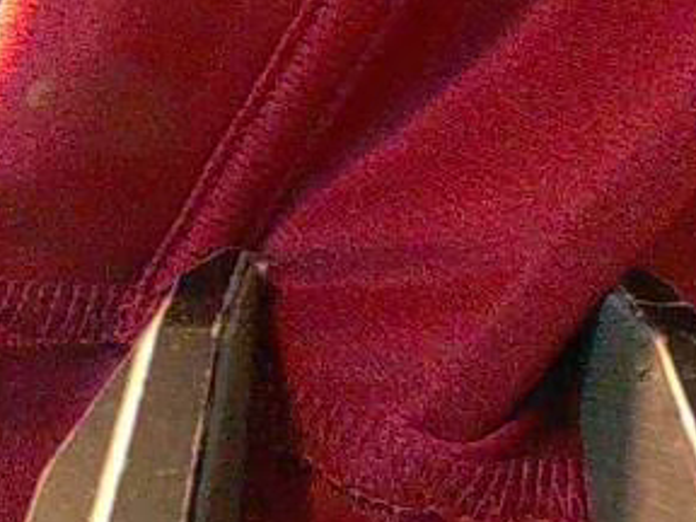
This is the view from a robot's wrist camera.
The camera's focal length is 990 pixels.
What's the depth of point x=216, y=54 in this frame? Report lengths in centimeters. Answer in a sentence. In this image, the depth of point x=216, y=54 is roughly 9.0cm.
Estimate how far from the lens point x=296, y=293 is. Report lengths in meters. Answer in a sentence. Looking through the camera, point x=296, y=293 is about 0.099m away.
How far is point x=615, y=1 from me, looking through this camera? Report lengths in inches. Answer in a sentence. From the viewpoint of this photo, point x=615, y=1 is 3.5in away.
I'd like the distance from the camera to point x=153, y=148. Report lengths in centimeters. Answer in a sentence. Relative to the camera, point x=153, y=148 sits at a depth of 9.2cm.
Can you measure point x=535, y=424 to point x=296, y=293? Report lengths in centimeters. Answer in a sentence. As the crow flies, point x=535, y=424 to point x=296, y=293 is 2.7cm.
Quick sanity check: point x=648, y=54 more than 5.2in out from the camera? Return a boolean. False
